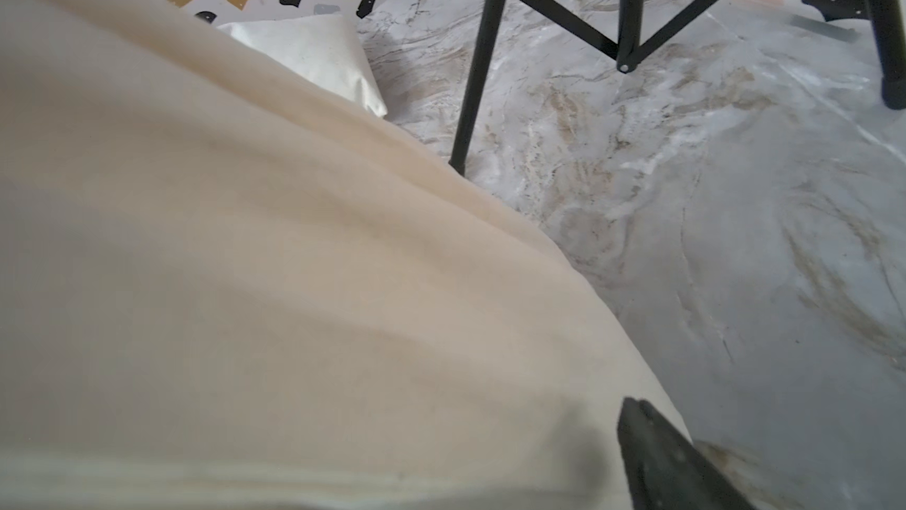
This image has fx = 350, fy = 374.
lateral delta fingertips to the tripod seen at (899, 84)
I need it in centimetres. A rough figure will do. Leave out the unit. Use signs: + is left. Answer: -27
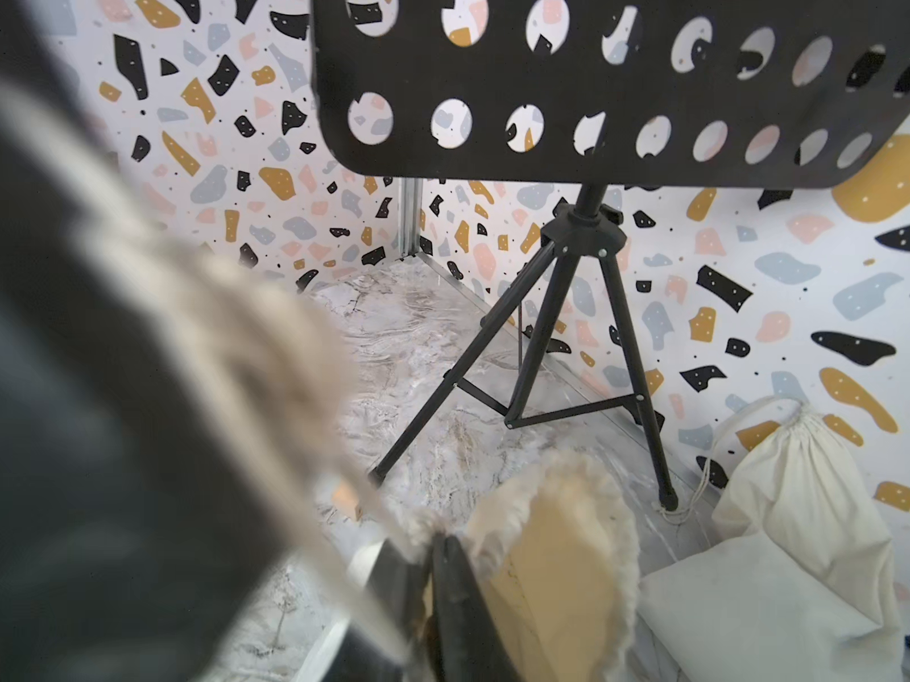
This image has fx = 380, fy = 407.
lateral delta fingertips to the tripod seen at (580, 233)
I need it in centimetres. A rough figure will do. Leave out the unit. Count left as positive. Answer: -12
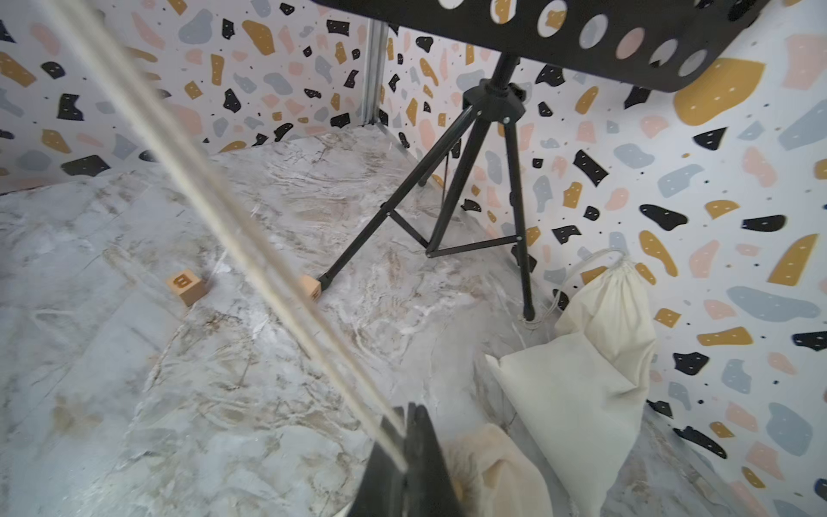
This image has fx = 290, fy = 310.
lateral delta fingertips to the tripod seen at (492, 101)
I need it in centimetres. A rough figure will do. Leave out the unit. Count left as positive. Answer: -8
